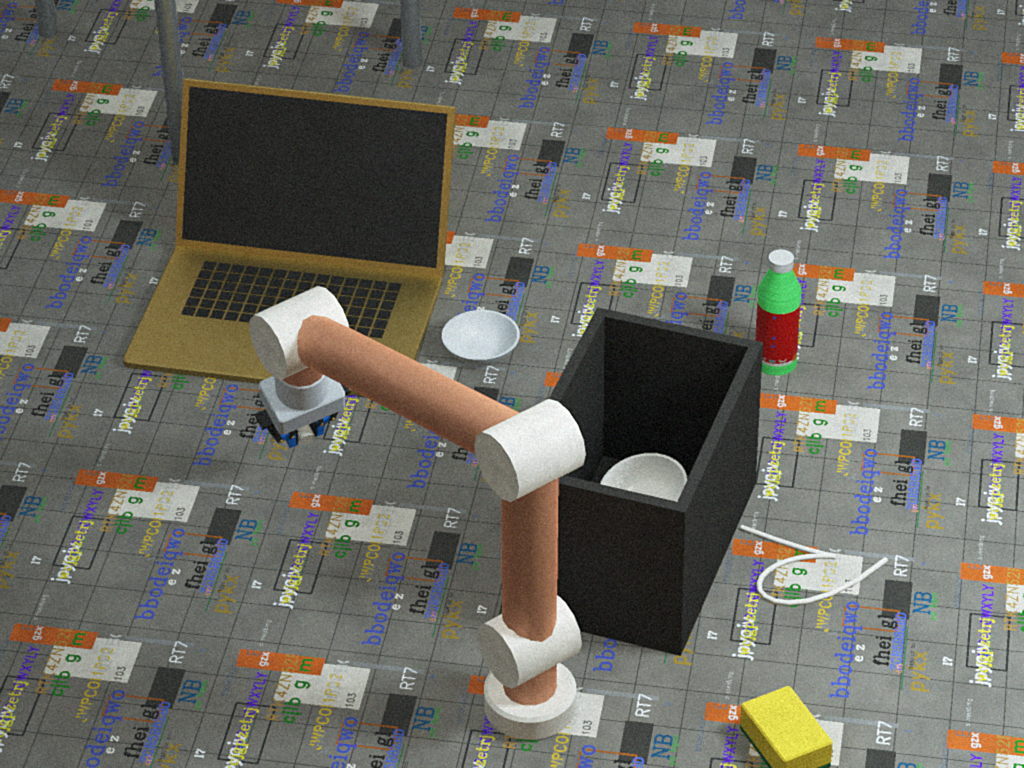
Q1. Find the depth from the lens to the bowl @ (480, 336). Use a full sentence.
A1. Looking through the camera, the bowl @ (480, 336) is about 12.2 feet away.

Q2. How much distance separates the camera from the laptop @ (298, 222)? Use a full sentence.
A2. Judging by eye, the laptop @ (298, 222) is 12.5 feet from the camera.

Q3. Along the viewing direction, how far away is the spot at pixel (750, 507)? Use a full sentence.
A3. The z-distance from the camera to the spot at pixel (750, 507) is 11.4 feet.

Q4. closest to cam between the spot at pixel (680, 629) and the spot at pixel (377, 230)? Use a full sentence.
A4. Comparing the spot at pixel (680, 629) with the spot at pixel (377, 230), the nearer to the camera is the spot at pixel (680, 629).

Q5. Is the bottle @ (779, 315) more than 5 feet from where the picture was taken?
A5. yes

